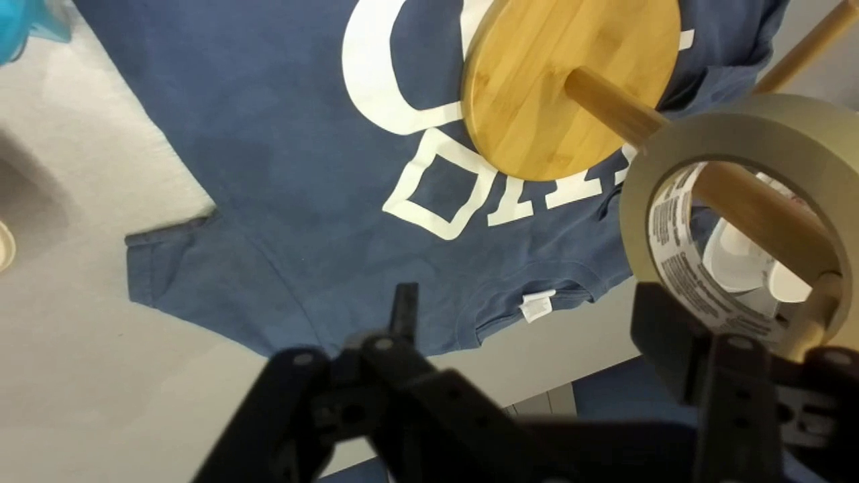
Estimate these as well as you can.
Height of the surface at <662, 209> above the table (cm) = 15
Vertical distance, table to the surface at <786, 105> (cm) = 18
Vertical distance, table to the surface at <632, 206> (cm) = 14
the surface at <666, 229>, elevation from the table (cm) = 15
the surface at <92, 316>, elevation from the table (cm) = 0
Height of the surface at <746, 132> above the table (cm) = 18
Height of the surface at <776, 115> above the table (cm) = 18
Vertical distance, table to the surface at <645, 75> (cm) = 0
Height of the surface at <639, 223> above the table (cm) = 14
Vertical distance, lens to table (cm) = 30
